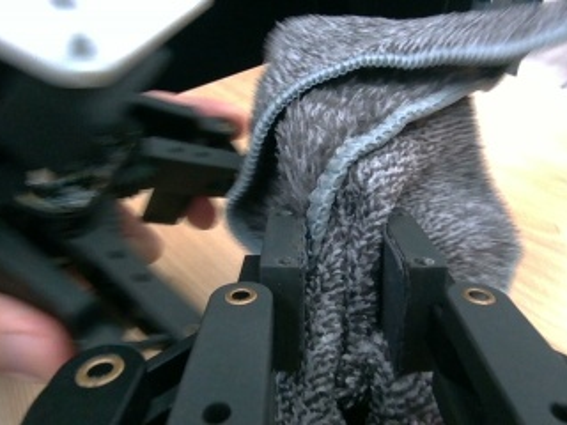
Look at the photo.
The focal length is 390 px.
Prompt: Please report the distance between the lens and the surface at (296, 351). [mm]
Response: It's 78 mm away.

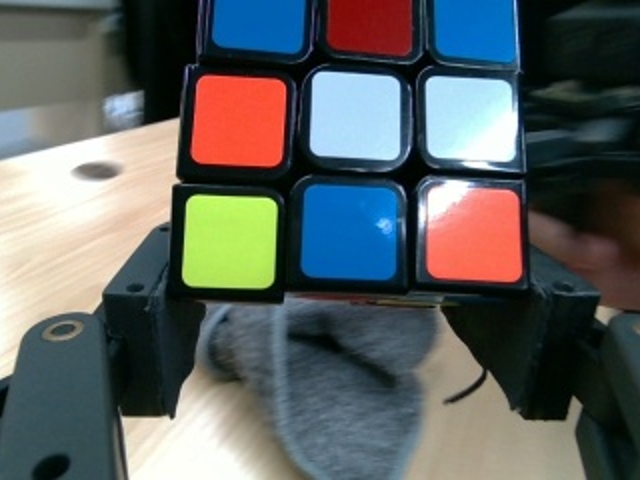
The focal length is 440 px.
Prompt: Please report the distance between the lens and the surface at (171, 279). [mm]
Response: It's 74 mm away.

